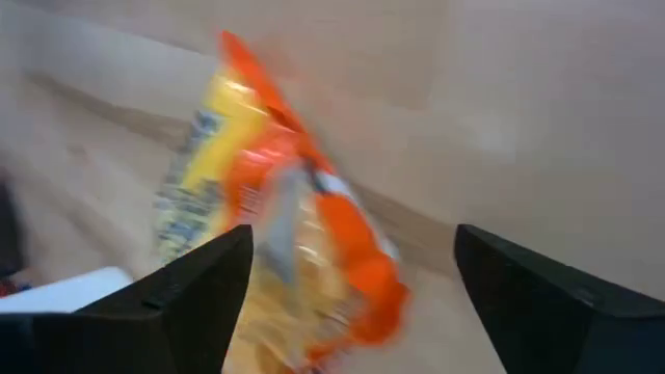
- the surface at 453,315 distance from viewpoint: 0.119 m
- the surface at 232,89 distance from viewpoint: 0.133 m
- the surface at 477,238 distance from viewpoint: 0.093 m
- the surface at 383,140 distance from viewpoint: 0.119 m
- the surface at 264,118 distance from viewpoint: 0.127 m
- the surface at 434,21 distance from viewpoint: 0.102 m
